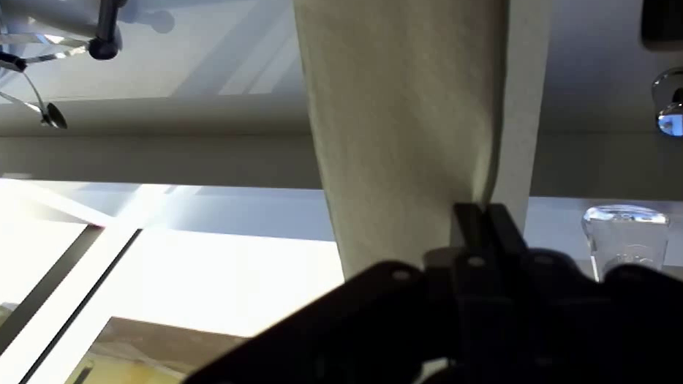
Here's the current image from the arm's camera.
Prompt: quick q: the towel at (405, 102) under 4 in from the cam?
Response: nope

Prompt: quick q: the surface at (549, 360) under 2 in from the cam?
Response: nope

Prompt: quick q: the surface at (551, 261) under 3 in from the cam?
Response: nope

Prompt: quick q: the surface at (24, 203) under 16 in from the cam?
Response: nope

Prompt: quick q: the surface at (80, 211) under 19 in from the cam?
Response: nope

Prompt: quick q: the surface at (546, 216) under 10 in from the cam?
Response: nope

